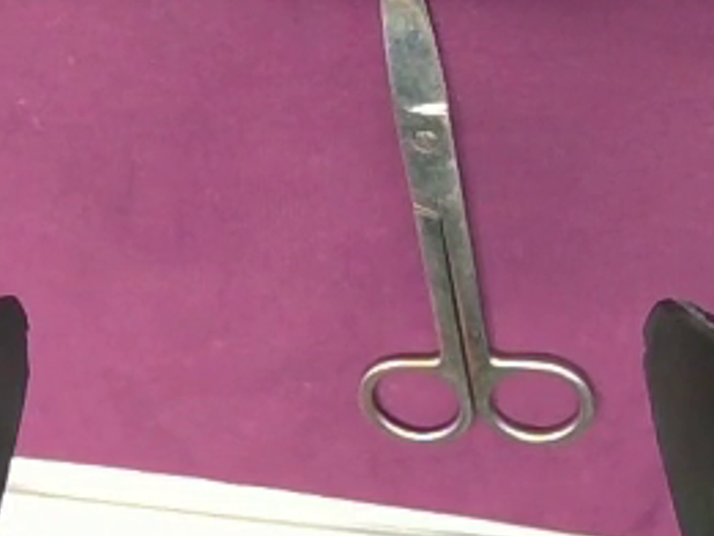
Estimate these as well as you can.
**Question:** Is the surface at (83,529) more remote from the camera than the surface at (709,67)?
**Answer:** yes

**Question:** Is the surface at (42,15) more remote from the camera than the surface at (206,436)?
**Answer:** no

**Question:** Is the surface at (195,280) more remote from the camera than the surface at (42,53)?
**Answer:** yes

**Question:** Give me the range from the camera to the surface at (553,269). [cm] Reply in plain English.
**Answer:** About 22.1 cm from the camera.

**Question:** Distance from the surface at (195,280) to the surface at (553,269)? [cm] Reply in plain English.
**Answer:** Estimated: 7.8 cm.

